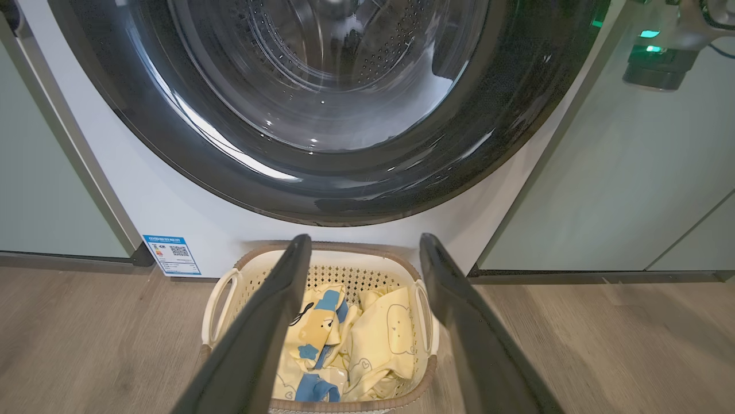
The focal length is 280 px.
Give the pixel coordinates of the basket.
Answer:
[222,293]

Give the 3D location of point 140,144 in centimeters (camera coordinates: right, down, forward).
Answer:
(-28.0, -6.9, 34.3)

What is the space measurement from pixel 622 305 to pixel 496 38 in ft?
2.391

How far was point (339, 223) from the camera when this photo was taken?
387mm

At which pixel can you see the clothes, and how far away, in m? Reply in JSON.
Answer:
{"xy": [373, 339], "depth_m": 0.404}

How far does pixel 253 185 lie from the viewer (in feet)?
1.147

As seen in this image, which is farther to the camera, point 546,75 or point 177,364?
point 177,364

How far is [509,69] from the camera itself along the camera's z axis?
27.3 cm

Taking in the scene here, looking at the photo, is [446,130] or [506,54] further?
[446,130]

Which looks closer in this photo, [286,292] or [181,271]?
[286,292]

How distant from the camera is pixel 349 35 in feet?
0.975

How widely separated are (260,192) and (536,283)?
2.116ft

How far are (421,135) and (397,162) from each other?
0.043m

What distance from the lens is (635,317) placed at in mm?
614

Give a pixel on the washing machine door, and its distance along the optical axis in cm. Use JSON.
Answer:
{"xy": [321, 196], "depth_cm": 36.2}

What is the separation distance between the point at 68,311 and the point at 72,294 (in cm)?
4.0

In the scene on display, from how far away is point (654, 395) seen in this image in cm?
47.8

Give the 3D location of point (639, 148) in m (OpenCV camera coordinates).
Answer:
(0.389, -0.073, 0.382)

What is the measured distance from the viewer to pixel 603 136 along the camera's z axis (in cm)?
36.6

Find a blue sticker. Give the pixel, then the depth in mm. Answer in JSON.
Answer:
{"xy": [173, 254], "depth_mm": 491}

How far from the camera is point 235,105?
328 mm
